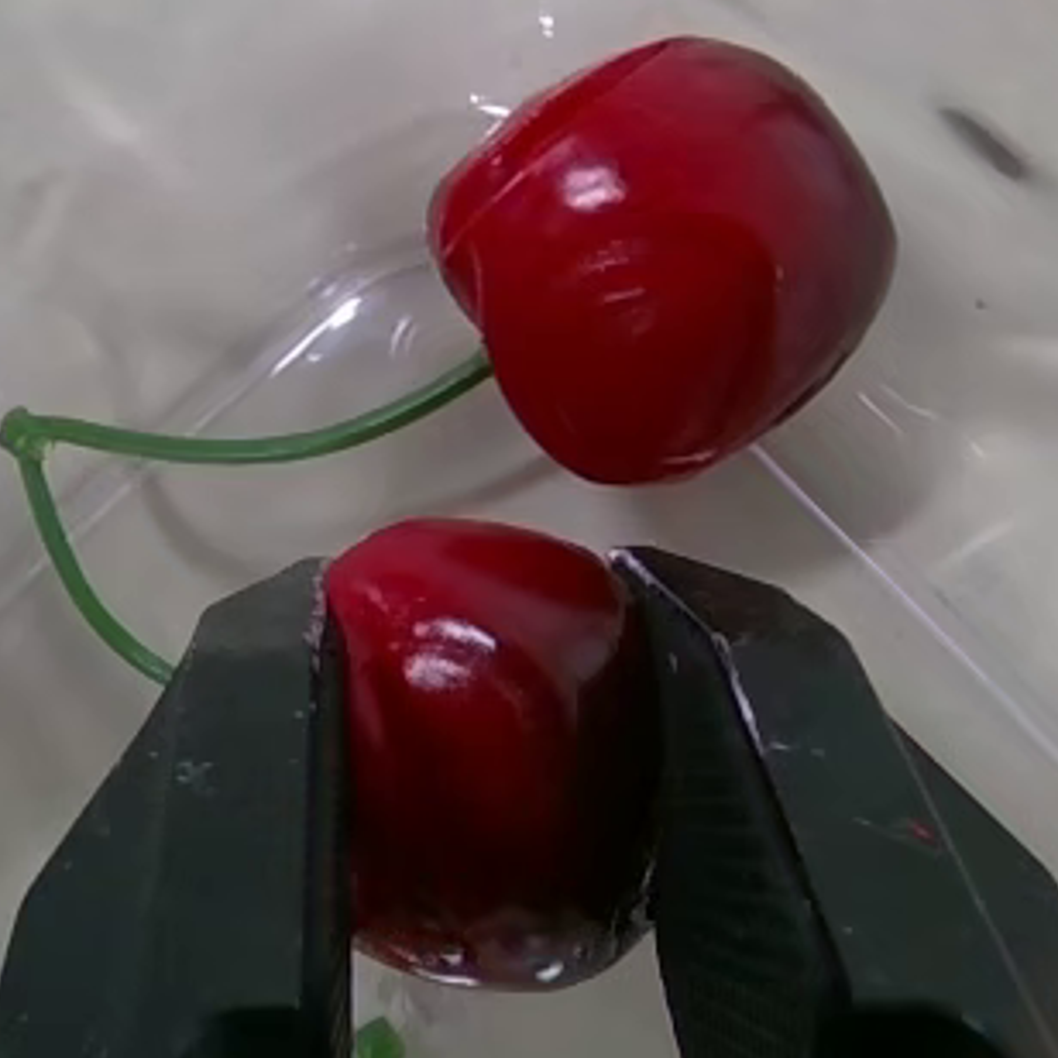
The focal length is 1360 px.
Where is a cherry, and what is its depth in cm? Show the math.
Pixel: (668, 245)
Endpoints: (488, 353), (856, 152)
Span in pixels = sqrt((856 - 488)**2 + (353 - 152)**2) = 419 px
True span ~ 3.0 cm
Distance from the camera = focal length * true span / span in pixels = 1360 * 3.0 / 419 = 9.7 cm
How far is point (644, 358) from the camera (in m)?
0.10
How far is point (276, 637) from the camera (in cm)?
8.6
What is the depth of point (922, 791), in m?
0.07
